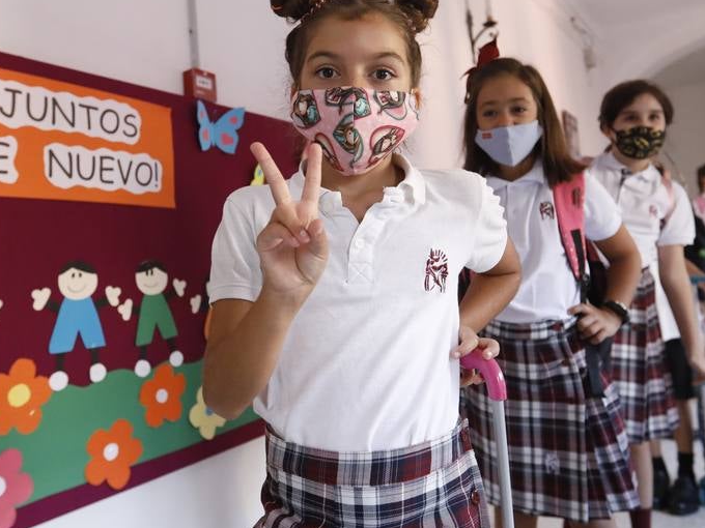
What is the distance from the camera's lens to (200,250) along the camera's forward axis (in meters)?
1.76

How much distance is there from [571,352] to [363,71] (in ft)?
3.08

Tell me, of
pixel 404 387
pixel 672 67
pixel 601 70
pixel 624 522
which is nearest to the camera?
pixel 404 387

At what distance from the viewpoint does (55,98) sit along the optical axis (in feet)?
4.50

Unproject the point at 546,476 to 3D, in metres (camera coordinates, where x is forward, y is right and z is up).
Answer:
(1.64, 0.46, -0.50)

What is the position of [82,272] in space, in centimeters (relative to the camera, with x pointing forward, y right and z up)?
(143, -60, -2)

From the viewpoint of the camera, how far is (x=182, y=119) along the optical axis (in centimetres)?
170

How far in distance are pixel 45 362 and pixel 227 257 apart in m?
0.64

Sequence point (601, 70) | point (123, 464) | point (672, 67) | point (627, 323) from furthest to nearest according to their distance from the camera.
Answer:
point (672, 67) > point (601, 70) > point (627, 323) > point (123, 464)

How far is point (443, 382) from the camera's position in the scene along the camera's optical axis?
1.03 m

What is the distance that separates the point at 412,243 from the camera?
1012mm

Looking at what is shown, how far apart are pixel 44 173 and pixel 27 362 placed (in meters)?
0.39

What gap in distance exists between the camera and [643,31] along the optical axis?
746 centimetres

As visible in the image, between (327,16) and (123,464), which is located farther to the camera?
(123,464)

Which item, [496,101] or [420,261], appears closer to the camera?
[420,261]

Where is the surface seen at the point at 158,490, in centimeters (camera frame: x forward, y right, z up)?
(164, -48, -55)

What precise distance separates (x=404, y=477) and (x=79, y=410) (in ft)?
2.65

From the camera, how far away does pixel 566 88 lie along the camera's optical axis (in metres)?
6.03

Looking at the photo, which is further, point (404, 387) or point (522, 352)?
point (522, 352)

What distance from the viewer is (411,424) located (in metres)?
0.99

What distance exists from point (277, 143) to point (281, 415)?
4.15ft

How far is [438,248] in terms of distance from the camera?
1038mm

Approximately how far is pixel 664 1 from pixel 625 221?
5827 millimetres
